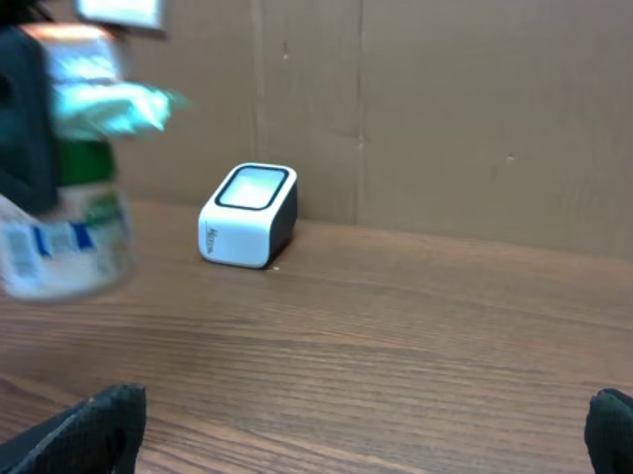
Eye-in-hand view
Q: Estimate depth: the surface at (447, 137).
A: 0.566 m
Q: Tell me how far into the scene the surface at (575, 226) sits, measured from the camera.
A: 0.552 m
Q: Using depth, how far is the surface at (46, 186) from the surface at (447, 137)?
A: 0.453 m
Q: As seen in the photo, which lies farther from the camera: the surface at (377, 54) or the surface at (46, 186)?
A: The surface at (377, 54)
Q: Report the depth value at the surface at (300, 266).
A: 0.546 m
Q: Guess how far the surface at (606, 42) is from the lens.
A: 0.466 m
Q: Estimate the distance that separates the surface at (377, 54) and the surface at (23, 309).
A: 0.468 m
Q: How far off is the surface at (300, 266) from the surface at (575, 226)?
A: 0.347 m
